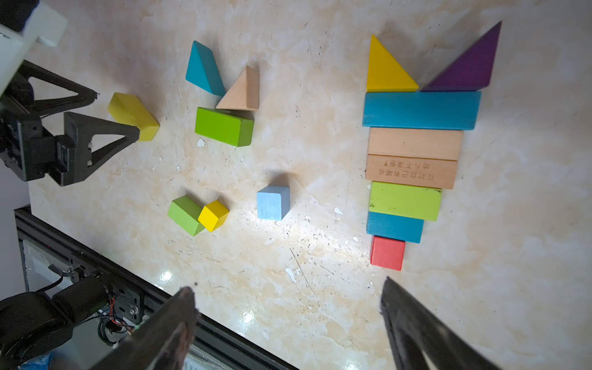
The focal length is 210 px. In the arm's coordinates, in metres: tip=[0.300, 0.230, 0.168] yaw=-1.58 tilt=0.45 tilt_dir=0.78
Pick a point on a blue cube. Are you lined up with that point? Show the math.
Blue cube: at (274, 195)
Spot straight below the gripper: (335, 205)
Error right in the picture ≈ -0.063 m
Error up in the picture ≈ 0.011 m
Picture right, in the arm's axes = (cos(yaw), sin(yaw)) = (cos(-1.58), sin(-1.58)) = (-0.009, -1.000)
Picture up, in the arm's axes = (-sin(yaw), cos(yaw)) = (1.000, -0.009)
Move = error right × picture right + error up × picture up = -0.063 × (-0.009, -1.000) + 0.011 × (1.000, -0.009) = (0.012, 0.063) m
New position = tip + move = (0.300, 0.230) + (0.012, 0.063) = (0.312, 0.293) m
Length of the move = √(0.012² + 0.063²) = 0.064 m
Lined up (within 0.02 m)? 0.064 ≥ 0.02, so no
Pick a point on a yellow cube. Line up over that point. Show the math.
Yellow cube: at (126, 108)
Spot straight below the gripper: (335, 205)
Error right in the picture ≈ -0.276 m
Error up in the picture ≈ 0.107 m
Picture right, in the arm's axes = (cos(yaw), sin(yaw)) = (cos(-1.58), sin(-1.58)) = (-0.009, -1.000)
Picture up, in the arm's axes = (-sin(yaw), cos(yaw)) = (1.000, -0.009)
Move = error right × picture right + error up × picture up = -0.276 × (-0.009, -1.000) + 0.107 × (1.000, -0.009) = (0.109, 0.275) m
New position = tip + move = (0.300, 0.230) + (0.109, 0.275) = (0.409, 0.505) m
Length of the move = √(0.109² + 0.275²) = 0.296 m
Already lined up (within 0.02 m)? 0.296 ≥ 0.02, so no
